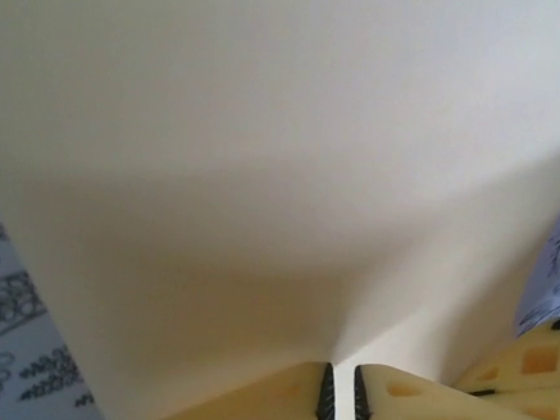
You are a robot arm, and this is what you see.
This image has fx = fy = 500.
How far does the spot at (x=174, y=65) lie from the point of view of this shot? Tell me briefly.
Looks like 7.3 cm.
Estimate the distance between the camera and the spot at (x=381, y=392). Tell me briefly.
Approximately 7.5 cm.
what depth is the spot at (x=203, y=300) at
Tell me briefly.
Estimated at 8.6 cm.
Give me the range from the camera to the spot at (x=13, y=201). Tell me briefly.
Depth: 6.8 cm.
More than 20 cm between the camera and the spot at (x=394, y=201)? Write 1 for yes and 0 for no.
0
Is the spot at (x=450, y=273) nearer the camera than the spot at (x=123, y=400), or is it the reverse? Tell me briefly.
The nearer one is the spot at (x=123, y=400).
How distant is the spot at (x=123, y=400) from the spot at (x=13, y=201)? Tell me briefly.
Around 3.7 cm.
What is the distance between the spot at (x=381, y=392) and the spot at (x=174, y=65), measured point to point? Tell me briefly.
Somewhere around 5.7 cm.
